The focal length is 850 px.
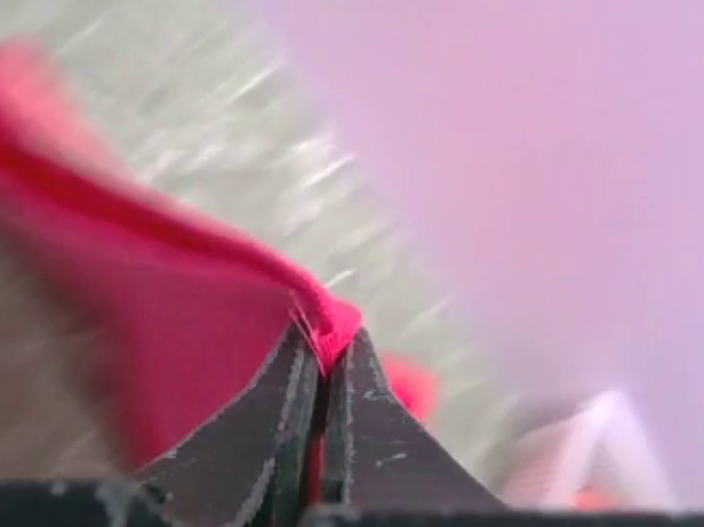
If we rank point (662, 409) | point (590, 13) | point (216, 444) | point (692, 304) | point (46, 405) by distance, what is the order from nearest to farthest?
point (216, 444), point (46, 405), point (590, 13), point (692, 304), point (662, 409)

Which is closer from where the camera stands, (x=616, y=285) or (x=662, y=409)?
(x=616, y=285)

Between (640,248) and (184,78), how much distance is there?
37.9 centimetres

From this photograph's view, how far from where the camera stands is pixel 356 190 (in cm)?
74.3

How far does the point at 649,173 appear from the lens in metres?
0.615

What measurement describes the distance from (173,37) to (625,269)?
0.404 metres

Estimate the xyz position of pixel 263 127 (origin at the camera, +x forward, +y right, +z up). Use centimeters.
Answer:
(68.2, -7.1, 11.0)

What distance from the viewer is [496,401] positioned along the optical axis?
35.01 inches

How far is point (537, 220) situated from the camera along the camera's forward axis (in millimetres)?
690

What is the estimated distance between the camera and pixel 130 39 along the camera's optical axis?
58.7cm

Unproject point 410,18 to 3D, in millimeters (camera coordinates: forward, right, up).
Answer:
(599, 42, 176)

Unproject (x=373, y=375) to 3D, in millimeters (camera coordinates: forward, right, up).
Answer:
(116, 3, -15)

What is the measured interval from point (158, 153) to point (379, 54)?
181 millimetres

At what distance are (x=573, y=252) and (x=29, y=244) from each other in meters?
0.428

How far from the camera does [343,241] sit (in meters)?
0.742

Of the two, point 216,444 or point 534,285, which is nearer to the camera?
point 216,444

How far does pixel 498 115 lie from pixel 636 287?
0.646 feet

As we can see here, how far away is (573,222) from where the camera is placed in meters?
0.677

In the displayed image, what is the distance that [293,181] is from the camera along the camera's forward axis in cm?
70.1

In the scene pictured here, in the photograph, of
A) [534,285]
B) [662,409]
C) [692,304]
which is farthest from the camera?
[662,409]

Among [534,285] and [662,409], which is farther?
[662,409]

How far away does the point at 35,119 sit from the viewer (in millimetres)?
519

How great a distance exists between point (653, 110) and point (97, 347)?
40.4cm
